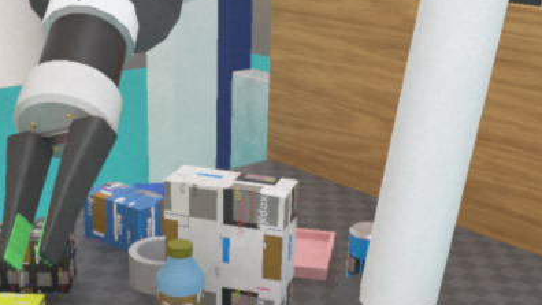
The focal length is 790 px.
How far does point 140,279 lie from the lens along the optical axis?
1.103m

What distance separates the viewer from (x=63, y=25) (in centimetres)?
65.9

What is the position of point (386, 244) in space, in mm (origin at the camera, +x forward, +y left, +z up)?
(793, -116, -92)

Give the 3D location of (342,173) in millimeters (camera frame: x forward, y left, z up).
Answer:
(1565, -142, -41)

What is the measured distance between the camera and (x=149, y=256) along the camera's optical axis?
1169mm

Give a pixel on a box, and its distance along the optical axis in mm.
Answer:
[122, 215], 1222 mm

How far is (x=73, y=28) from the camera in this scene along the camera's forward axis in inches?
25.75

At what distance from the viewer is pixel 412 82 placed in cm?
77.0

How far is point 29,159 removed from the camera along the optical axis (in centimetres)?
60.5

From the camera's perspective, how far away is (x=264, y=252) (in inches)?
38.55

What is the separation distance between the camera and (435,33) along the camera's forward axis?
0.749 m
